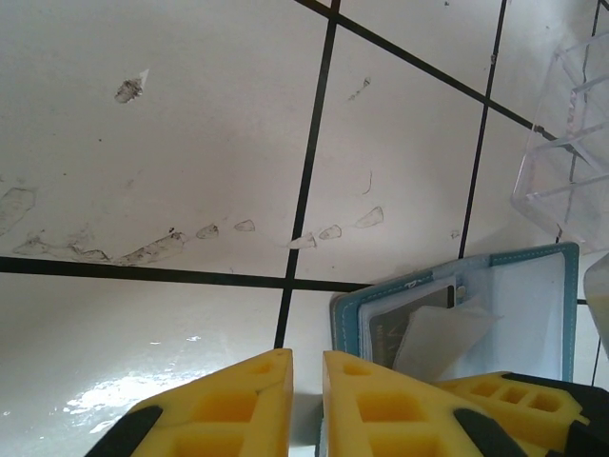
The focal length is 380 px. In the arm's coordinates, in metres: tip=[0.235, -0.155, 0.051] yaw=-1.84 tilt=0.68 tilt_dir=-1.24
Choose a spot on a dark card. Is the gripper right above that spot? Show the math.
Dark card: pixel (395, 334)
Where the gripper would land: (237, 320)
Gap right in the picture ≈ 0.070 m
Gap up in the picture ≈ -0.017 m
Picture right, in the arm's axes = (cos(yaw), sin(yaw)) = (cos(-1.84), sin(-1.84)) = (-0.266, -0.964)
Picture up, in the arm's axes = (-sin(yaw), cos(yaw)) = (0.964, -0.266)
Move = gap right × picture right + gap up × picture up = 0.070 × (-0.266, -0.964) + (-0.017) × (0.964, -0.266) = (-0.035, -0.063) m
Goal = tip + move = (0.235, -0.155) + (-0.035, -0.063) = (0.200, -0.218) m
Length of the move = √((-0.035)² + (-0.063)²) = 0.072 m
Lined up (within 0.02 m)? 0.072 ≥ 0.02, so no
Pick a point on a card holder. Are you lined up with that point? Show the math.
Card holder: pixel (533, 305)
Where the gripper would land: (237, 320)
Gap right in the picture ≈ 0.178 m
Gap up in the picture ≈ -0.020 m, after correcting for the viewing angle (in raw pixels, the point is above the landing spot)
Picture right, in the arm's axes = (cos(yaw), sin(yaw)) = (cos(-1.84), sin(-1.84)) = (-0.266, -0.964)
Picture up, in the arm's axes = (-sin(yaw), cos(yaw)) = (0.964, -0.266)
Move = gap right × picture right + gap up × picture up = 0.178 × (-0.266, -0.964) + (-0.020) × (0.964, -0.266) = (-0.067, -0.166) m
Goal = tip + move = (0.235, -0.155) + (-0.067, -0.166) = (0.168, -0.321) m
Length of the move = √((-0.067)² + (-0.166)²) = 0.179 m
Lined up (within 0.02 m)? 0.179 ≥ 0.02, so no
